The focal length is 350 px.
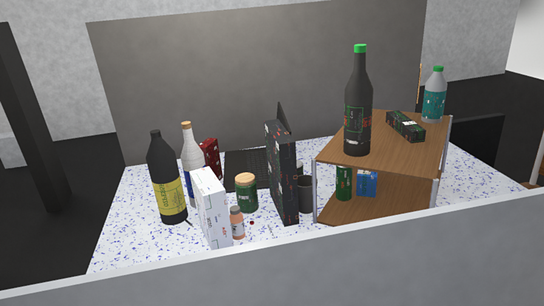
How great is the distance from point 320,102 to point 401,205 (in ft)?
2.269

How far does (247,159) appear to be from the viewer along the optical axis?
4.924 feet

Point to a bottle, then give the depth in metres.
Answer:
[435, 96], 1.138 metres

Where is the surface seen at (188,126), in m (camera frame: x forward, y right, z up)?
(1.118, -0.264, 0.083)

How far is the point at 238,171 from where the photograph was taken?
4.644ft

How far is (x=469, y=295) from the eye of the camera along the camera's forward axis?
31.76 inches

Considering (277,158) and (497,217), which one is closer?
(497,217)

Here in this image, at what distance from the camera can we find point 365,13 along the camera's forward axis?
1.534m

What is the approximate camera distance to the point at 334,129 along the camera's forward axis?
1739mm

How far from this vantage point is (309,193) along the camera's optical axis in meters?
1.105

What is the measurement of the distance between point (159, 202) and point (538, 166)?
5.912 feet

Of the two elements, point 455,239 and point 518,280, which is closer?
point 455,239

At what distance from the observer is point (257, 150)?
158.2 cm

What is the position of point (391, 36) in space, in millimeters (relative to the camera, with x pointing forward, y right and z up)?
(1601, 542, 528)

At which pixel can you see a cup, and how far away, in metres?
[305,193], 1.104 metres

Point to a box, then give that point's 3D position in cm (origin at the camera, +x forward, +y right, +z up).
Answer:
(212, 208), at (93.9, -15.9, -14.7)

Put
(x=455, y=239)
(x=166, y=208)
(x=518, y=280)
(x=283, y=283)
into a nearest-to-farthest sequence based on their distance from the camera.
(x=283, y=283)
(x=455, y=239)
(x=518, y=280)
(x=166, y=208)

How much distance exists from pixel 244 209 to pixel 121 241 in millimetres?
390

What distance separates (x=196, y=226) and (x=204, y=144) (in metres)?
0.304

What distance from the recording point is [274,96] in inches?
63.30

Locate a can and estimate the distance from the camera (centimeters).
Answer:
(343, 183), 114.7 centimeters
